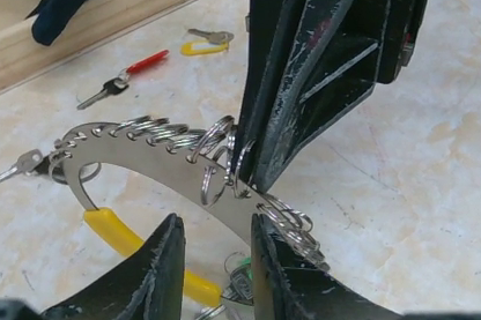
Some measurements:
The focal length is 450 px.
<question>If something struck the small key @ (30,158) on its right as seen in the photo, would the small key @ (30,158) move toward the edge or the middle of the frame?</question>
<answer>the edge</answer>
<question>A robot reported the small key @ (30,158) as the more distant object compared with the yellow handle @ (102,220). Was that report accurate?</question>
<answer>yes</answer>
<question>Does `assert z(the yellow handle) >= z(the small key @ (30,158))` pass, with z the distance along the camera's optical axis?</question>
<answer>no</answer>
